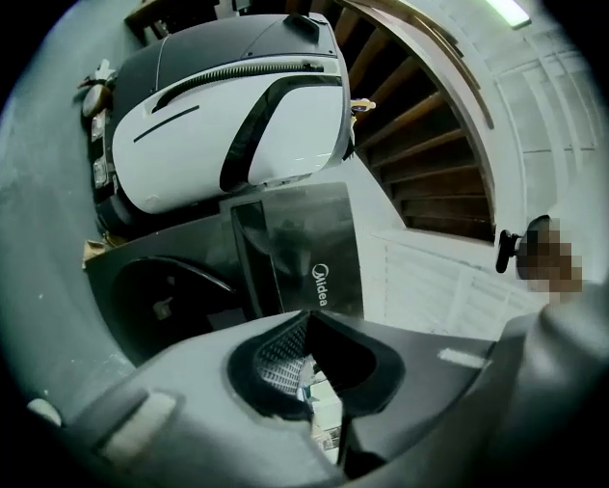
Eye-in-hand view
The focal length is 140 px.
Q1. Let me know the depth of the spot at pixel (413, 304).
A1. 2.100 m

Q2. I'd like the distance from the camera to the spot at pixel (431, 172).
A2. 0.959 m

Q3. Quick one: the spot at pixel (408, 155) nearer the lens than the spot at pixel (319, 145)? (Y/N)
A3. N

